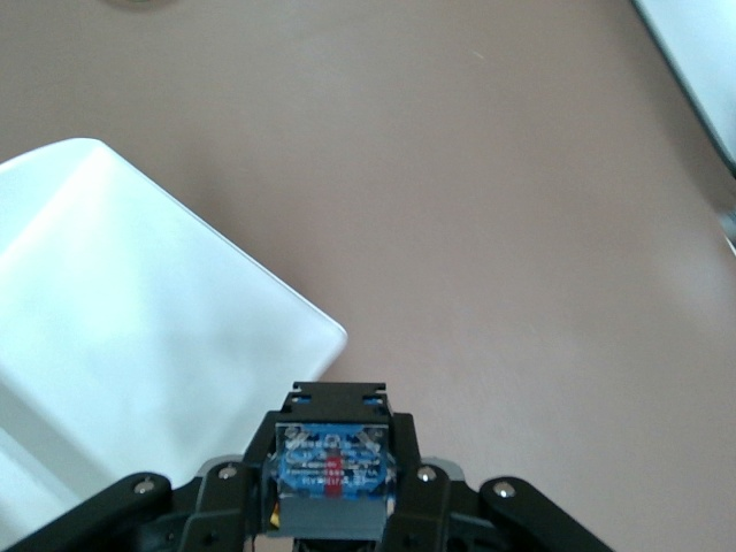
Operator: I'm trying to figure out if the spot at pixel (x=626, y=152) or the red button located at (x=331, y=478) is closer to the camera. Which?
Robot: The red button located at (x=331, y=478)
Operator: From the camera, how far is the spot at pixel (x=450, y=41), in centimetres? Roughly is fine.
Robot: 49 centimetres
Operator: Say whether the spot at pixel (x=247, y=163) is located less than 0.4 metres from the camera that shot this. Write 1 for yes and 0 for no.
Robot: 0
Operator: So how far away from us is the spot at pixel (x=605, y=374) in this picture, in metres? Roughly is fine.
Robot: 0.41 metres
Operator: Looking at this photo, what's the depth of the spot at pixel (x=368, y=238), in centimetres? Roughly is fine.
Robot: 45 centimetres
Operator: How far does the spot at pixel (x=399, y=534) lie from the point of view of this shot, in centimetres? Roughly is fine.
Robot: 9 centimetres
